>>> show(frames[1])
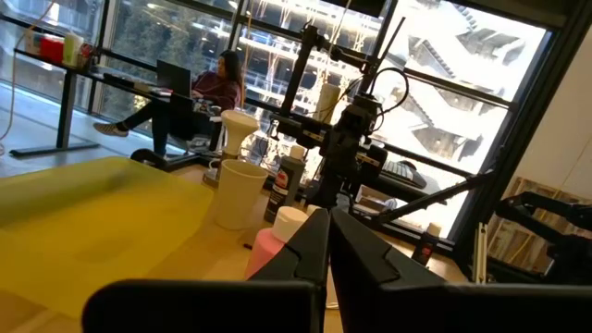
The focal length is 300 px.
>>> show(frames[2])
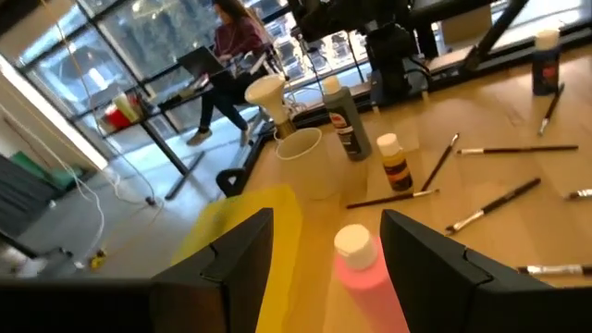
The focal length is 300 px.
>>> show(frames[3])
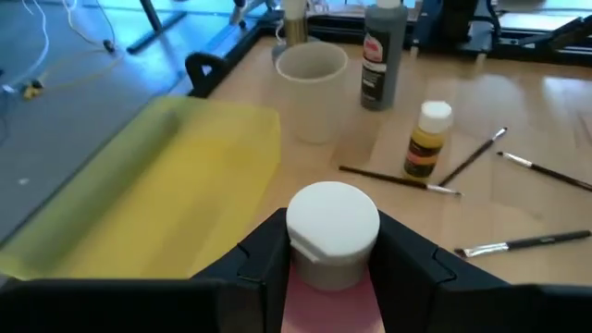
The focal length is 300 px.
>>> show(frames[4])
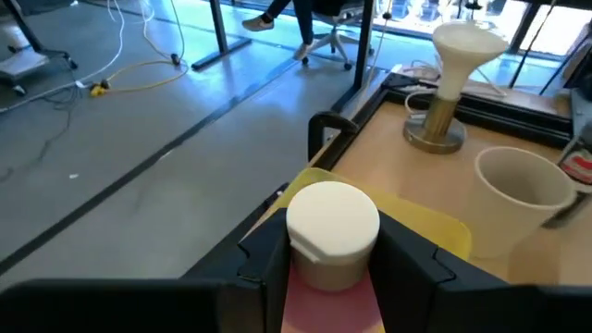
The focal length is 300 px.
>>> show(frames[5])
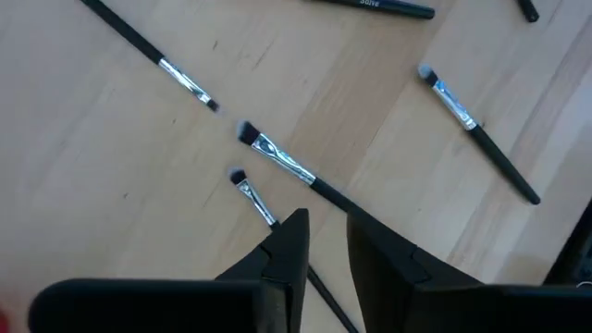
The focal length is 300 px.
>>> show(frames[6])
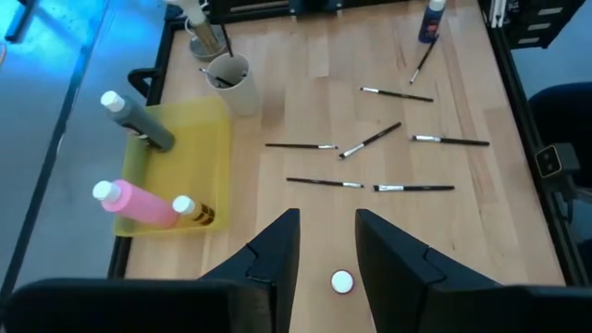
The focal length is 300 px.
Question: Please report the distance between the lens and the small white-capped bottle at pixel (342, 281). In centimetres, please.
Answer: 39 cm.

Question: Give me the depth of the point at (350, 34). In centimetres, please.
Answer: 67 cm.

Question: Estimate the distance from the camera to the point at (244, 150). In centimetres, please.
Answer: 60 cm.

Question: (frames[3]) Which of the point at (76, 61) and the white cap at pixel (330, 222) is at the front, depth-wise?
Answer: The white cap at pixel (330, 222).

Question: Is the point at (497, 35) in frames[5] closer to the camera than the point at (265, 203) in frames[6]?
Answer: Yes.

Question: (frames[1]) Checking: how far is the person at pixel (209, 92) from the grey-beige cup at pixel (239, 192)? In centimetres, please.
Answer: 235 cm.

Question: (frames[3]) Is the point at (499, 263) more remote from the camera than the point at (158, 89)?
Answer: No.

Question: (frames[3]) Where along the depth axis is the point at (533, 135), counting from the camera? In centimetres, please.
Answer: 38 cm.

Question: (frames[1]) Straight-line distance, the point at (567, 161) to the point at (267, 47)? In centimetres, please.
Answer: 326 cm.

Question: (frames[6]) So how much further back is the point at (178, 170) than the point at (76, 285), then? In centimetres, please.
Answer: 57 cm.

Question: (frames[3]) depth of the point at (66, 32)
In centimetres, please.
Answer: 290 cm.

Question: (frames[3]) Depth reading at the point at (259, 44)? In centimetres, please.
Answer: 61 cm.

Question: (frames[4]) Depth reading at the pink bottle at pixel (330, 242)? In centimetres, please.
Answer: 8 cm.

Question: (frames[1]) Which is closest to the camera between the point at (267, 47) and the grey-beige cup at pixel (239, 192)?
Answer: The grey-beige cup at pixel (239, 192).

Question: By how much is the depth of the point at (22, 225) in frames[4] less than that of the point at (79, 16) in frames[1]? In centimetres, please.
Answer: 224 cm.

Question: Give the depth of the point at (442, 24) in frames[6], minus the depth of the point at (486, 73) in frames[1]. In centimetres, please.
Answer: -243 cm.

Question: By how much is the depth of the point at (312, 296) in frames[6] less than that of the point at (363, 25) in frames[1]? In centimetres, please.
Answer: 284 cm.

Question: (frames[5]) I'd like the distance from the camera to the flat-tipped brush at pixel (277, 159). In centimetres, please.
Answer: 17 cm.

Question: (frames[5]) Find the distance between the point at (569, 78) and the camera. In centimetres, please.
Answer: 22 cm.

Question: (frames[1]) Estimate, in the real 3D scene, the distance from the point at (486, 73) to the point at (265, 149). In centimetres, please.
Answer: 247 cm.

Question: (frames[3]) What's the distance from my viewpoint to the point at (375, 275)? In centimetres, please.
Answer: 9 cm.

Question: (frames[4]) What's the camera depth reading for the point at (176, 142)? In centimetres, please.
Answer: 189 cm.

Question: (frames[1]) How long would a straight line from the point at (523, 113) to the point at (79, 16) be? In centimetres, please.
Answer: 475 cm.

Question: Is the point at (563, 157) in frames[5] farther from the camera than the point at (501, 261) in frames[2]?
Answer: No.

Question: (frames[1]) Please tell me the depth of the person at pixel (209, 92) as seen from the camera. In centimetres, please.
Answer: 264 cm.

